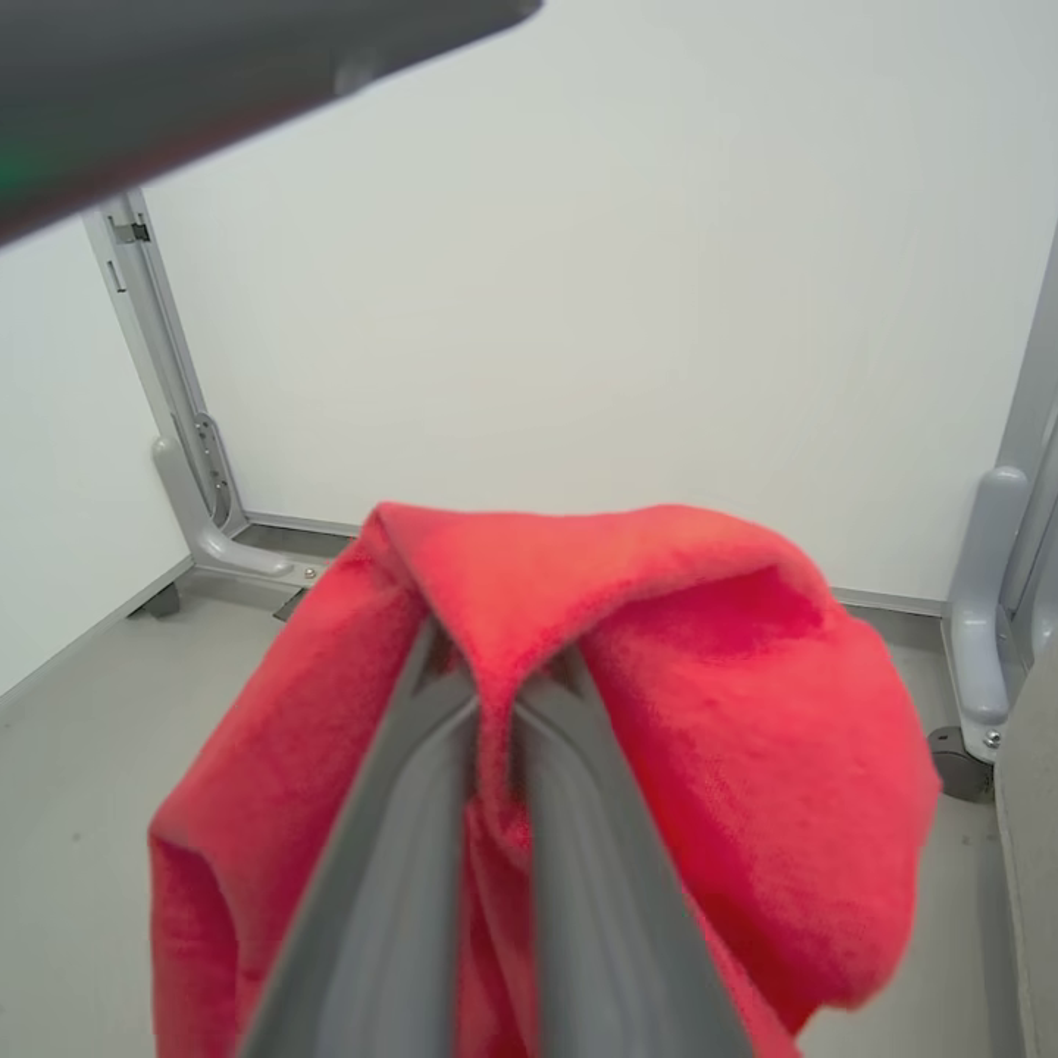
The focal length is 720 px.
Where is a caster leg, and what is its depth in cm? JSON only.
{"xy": [963, 769], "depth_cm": 61.4}
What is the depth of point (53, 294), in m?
0.772
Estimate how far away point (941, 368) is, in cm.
64.1
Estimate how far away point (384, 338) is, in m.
0.857
